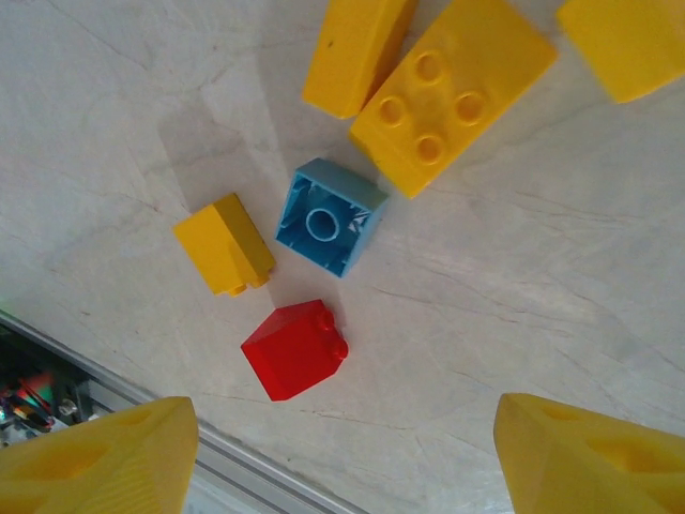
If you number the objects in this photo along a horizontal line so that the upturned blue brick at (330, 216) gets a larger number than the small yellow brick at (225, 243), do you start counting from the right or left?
Left.
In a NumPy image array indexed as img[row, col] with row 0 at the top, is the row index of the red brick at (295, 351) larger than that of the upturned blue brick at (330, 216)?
Yes.
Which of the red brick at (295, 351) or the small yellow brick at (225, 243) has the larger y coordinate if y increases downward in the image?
The red brick.
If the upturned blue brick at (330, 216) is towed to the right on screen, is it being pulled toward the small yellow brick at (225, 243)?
No.
